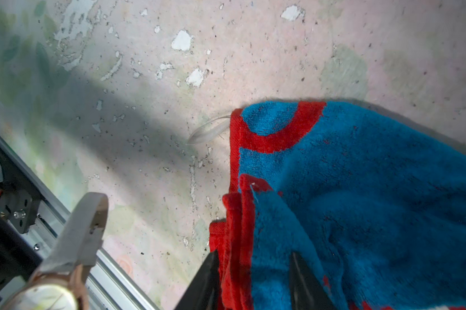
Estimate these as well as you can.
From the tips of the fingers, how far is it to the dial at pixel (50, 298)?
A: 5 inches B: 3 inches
B
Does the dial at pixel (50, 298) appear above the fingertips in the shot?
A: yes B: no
B
